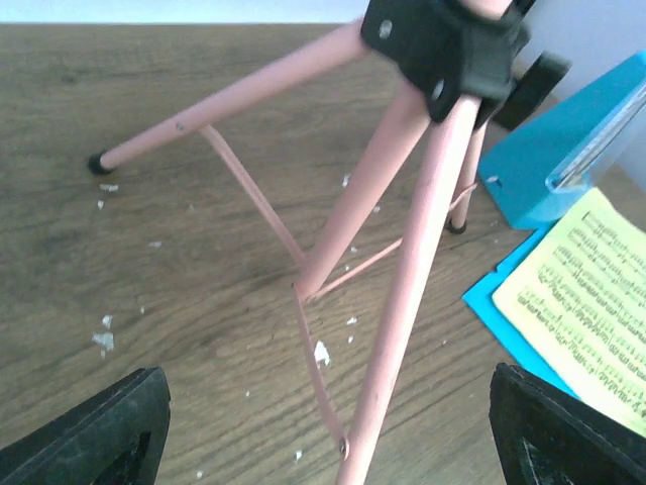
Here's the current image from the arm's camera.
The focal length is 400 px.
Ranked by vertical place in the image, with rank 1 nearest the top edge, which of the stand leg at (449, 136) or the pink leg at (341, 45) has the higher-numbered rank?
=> the stand leg
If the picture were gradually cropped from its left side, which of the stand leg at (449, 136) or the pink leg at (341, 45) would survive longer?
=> the stand leg
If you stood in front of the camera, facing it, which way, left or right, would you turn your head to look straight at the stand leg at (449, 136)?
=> left
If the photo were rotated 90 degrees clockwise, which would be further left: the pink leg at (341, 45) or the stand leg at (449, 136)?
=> the stand leg
